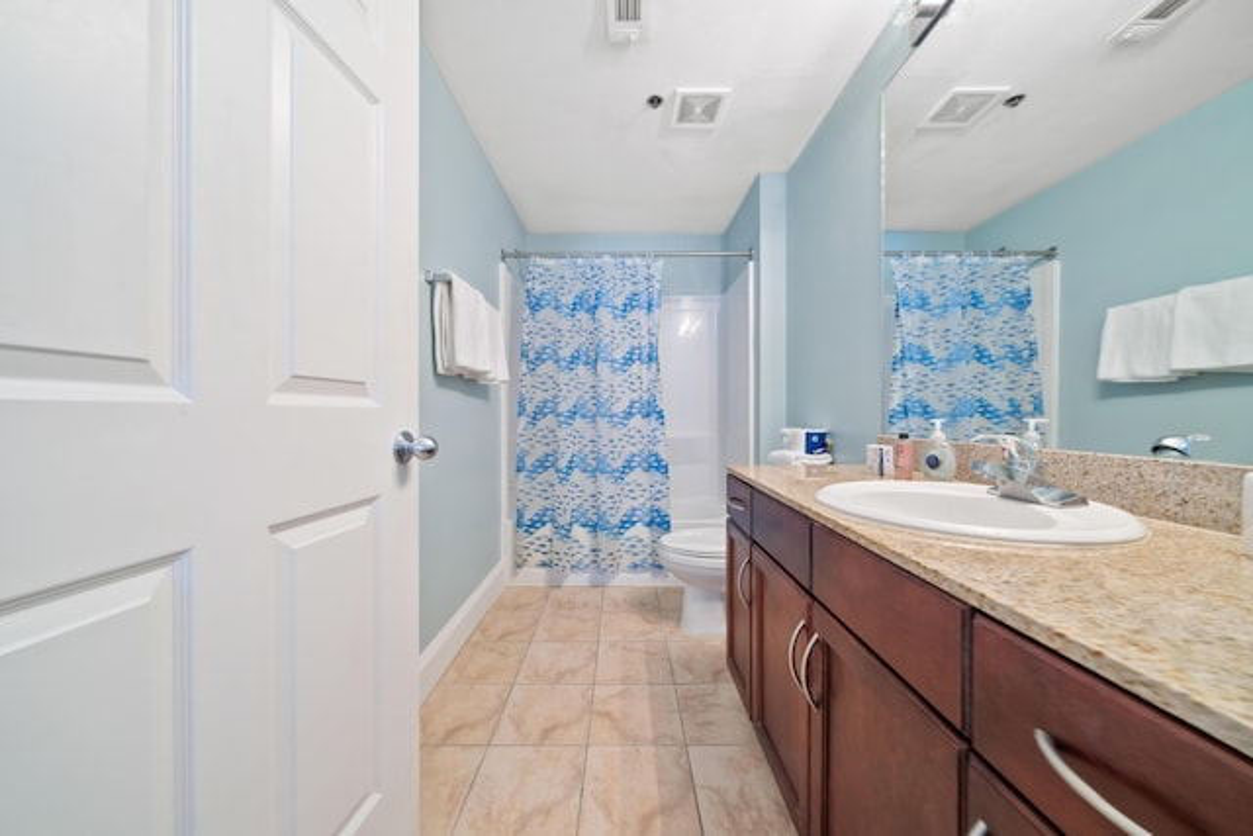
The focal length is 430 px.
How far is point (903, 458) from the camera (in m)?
1.232
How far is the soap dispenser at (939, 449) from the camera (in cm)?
112.9
